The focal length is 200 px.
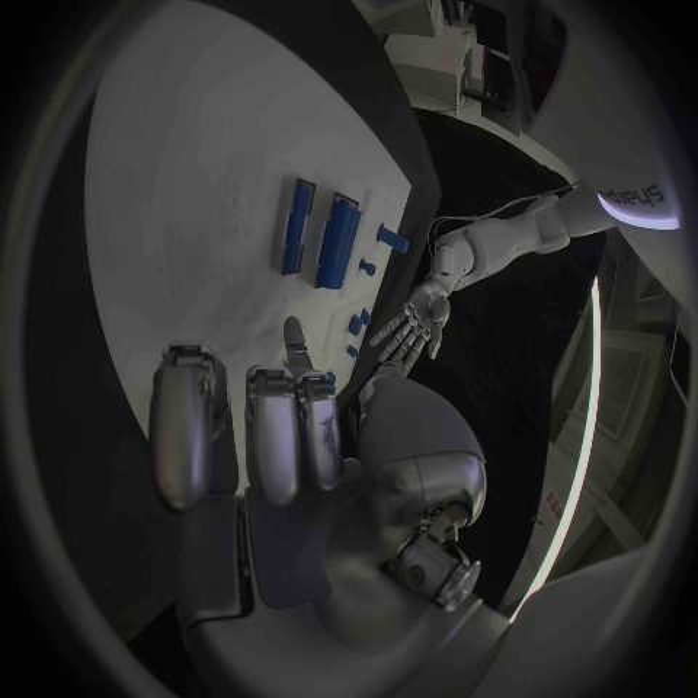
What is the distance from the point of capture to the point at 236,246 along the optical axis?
0.11 metres

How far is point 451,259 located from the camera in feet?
1.31

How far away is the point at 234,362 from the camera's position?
15.3 centimetres

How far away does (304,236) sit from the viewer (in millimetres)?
148

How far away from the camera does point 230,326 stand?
0.14 m

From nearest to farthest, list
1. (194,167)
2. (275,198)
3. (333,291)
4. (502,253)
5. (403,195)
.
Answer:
(194,167), (275,198), (333,291), (403,195), (502,253)

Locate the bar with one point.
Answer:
(295,226)

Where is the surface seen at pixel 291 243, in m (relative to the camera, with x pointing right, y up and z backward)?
(-0.040, 0.064, -0.139)

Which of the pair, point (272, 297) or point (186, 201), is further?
point (272, 297)

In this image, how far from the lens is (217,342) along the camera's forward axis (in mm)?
130

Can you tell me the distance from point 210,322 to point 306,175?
4.53 inches

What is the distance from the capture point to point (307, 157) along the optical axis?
0.12 metres

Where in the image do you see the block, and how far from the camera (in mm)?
(339, 240), 160 mm

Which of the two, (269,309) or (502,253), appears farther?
(502,253)

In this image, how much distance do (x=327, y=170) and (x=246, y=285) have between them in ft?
0.35

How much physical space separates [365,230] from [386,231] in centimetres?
3.2

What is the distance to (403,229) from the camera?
1.233ft

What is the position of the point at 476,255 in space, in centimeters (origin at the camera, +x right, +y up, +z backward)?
(33.8, 19.1, -41.2)

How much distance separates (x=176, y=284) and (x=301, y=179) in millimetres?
102
